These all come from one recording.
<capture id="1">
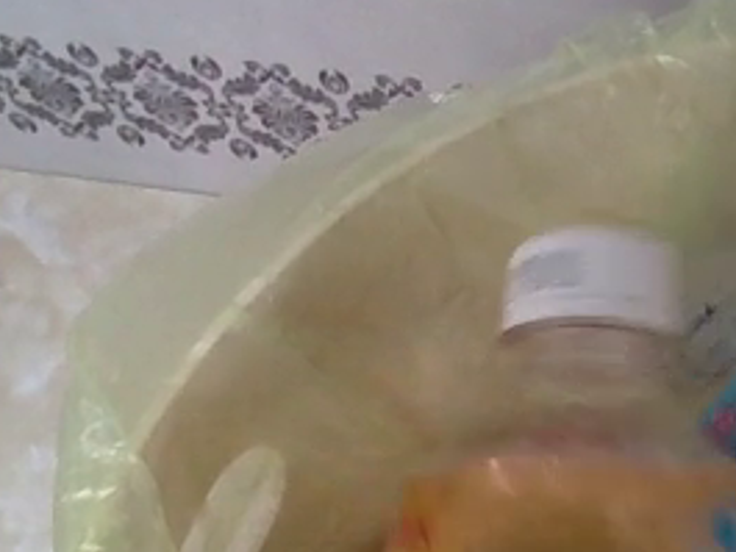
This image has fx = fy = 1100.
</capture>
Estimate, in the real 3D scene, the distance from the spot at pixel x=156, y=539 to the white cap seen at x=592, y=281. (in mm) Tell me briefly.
94 mm or so.
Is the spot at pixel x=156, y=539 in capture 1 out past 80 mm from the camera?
yep
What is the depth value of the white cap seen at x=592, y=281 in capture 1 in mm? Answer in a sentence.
Its depth is about 212 mm.
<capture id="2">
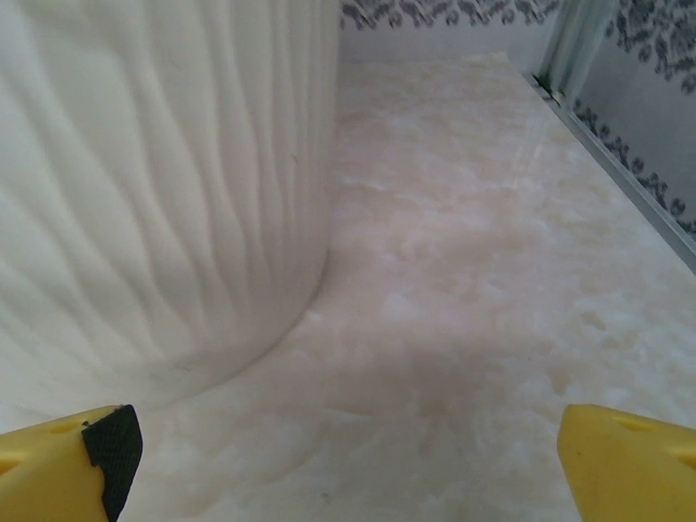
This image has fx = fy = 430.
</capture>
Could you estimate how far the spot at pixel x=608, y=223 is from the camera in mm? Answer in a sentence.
That's 292 mm.
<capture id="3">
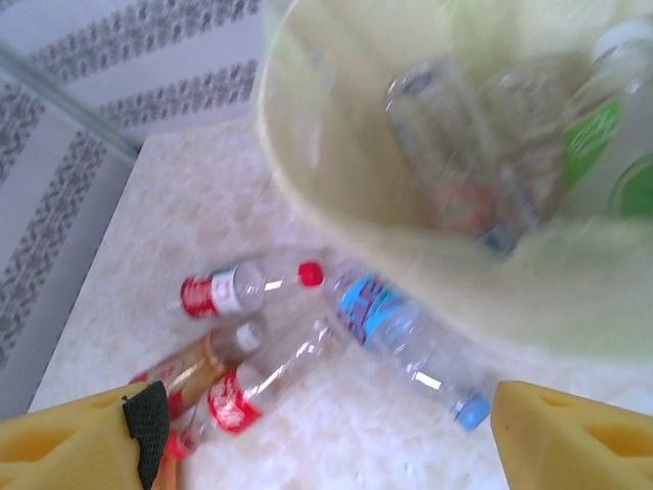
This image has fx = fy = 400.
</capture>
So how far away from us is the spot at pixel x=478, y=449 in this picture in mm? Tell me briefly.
About 357 mm.
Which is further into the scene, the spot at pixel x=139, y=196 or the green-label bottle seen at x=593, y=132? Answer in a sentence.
It would be the spot at pixel x=139, y=196.
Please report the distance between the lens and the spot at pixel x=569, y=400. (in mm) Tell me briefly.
Approximately 79 mm.
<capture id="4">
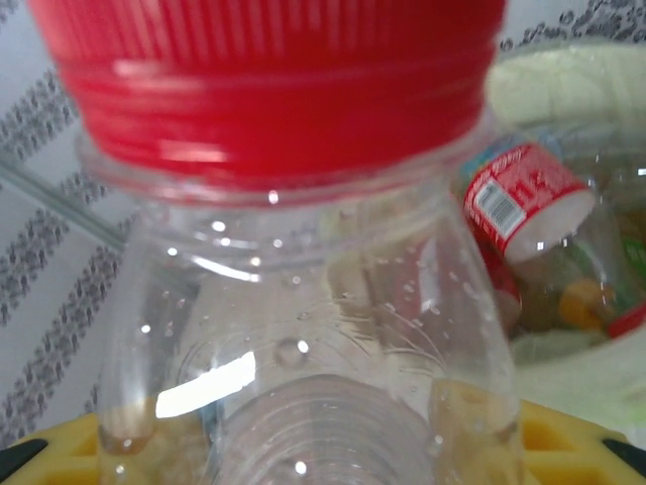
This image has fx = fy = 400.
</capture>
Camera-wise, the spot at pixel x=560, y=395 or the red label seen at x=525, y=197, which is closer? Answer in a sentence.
I'd say the spot at pixel x=560, y=395.
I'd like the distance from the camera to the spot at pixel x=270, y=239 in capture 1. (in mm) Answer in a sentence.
The depth is 201 mm.
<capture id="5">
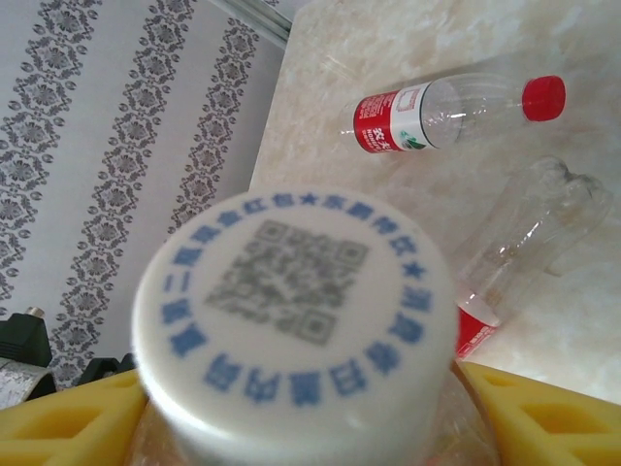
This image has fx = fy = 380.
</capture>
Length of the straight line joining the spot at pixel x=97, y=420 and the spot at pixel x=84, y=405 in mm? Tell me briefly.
Just about 8 mm.
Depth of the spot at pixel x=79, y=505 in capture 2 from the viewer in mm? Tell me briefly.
74 mm from the camera.
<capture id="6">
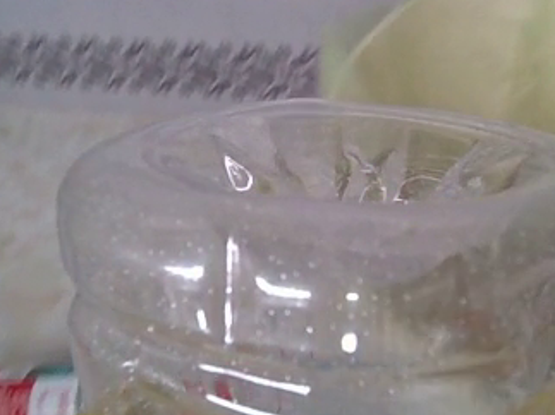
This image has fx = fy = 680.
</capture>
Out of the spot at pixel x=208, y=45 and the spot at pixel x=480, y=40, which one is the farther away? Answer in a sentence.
The spot at pixel x=208, y=45, it's more distant.
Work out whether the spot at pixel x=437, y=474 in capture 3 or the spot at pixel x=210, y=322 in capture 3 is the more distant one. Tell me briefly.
The spot at pixel x=210, y=322 in capture 3, I'd say.
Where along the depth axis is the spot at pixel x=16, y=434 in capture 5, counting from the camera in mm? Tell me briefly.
Looks like 61 mm.
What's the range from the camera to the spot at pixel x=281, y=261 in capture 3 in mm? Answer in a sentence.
The spot at pixel x=281, y=261 in capture 3 sits about 554 mm away.
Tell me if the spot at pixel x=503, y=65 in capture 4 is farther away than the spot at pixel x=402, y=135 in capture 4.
yep
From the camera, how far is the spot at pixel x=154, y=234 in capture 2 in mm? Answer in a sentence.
The spot at pixel x=154, y=234 in capture 2 sits about 123 mm away.
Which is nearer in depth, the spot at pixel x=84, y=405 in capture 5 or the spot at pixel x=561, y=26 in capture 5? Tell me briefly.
Closer: the spot at pixel x=84, y=405 in capture 5
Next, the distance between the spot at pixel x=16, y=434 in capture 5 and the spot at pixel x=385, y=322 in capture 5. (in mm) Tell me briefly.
Just about 62 mm.
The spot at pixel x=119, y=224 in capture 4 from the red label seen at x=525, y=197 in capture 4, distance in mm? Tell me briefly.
approx 868 mm
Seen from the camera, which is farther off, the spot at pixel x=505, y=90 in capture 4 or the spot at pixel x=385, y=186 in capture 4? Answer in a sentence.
That's the spot at pixel x=505, y=90 in capture 4.
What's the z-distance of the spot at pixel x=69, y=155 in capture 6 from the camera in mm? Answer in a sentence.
It's about 748 mm away.
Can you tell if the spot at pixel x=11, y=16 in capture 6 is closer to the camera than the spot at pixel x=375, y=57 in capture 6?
nope
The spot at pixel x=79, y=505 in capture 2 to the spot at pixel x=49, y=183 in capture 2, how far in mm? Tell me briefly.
Just about 70 mm.
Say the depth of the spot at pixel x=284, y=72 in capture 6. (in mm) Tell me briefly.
649 mm or so.
